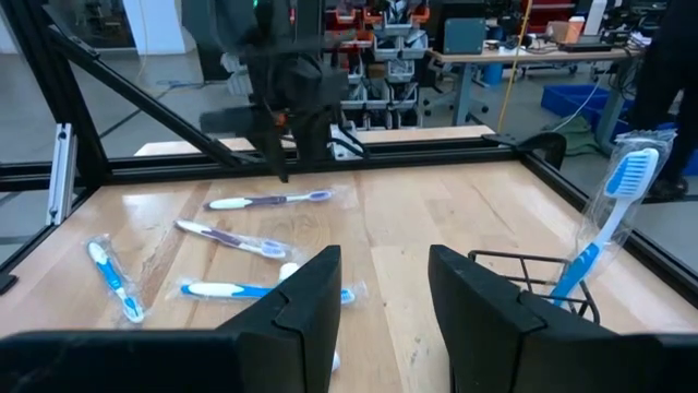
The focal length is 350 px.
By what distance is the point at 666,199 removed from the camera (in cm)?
203.0

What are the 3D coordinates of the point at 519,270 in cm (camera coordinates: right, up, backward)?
(18.8, -8.0, -38.9)

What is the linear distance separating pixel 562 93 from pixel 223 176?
133.79 inches

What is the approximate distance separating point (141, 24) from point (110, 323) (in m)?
5.487

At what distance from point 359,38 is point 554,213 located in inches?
71.30

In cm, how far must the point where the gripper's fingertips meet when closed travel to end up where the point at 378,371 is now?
21.9

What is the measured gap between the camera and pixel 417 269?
0.394 meters

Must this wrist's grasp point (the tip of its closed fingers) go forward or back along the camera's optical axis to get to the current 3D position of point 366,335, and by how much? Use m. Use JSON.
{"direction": "forward", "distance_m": 0.210}

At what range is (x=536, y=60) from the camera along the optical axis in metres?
2.036

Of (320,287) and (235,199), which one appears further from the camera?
(235,199)

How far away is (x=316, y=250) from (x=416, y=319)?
148 mm

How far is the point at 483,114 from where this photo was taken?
3.289m

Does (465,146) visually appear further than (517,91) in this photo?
No

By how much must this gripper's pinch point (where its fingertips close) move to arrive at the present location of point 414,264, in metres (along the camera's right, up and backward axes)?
(0.063, -0.057, -0.291)

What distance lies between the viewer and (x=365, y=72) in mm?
2145

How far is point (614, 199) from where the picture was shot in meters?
0.198

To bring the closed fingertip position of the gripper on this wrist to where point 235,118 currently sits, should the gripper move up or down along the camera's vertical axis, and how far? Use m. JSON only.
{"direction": "up", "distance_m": 0.096}

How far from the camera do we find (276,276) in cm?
38.8

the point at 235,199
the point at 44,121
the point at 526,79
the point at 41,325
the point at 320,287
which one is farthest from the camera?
the point at 526,79

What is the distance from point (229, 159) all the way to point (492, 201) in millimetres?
419

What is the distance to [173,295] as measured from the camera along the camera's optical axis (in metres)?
0.365

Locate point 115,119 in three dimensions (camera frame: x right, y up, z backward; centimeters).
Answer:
(-225.1, 75.1, -332.9)

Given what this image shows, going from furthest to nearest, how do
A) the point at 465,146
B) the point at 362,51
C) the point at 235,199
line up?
1. the point at 362,51
2. the point at 465,146
3. the point at 235,199

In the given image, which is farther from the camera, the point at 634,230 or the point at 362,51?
the point at 362,51

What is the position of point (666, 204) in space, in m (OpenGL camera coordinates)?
(1.851, -0.039, -2.032)

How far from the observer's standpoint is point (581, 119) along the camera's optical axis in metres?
2.696

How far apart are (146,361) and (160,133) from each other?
3325 mm
